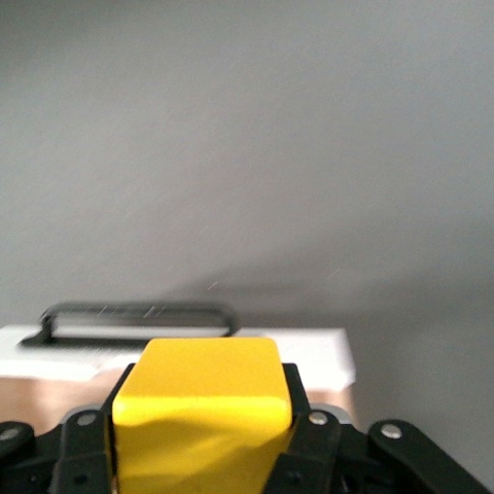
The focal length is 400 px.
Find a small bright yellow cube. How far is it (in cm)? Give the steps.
Pixel: (203, 403)
Edges: (113, 415), (291, 415)
Apparent size = 291 - 113 = 178 px
Actual size: about 4.8 cm
Distance from the camera = focal length * actual size / apparent size = 400 * 4.8 / 178 = 10.8 cm
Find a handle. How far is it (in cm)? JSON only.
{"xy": [217, 311], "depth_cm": 45.8}
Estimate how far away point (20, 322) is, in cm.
50.0
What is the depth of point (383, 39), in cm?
38.5
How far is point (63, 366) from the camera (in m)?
0.30
